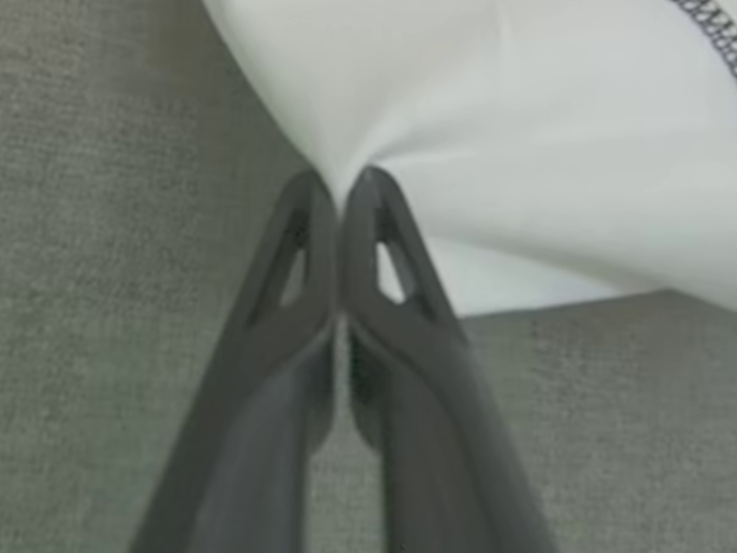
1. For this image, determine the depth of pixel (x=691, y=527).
About 19.7 centimeters
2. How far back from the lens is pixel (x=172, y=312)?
About 14.7 centimeters
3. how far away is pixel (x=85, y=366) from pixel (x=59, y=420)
About 0.9 centimeters
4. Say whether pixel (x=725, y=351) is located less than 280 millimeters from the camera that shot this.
Yes
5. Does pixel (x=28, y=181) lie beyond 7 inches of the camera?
No
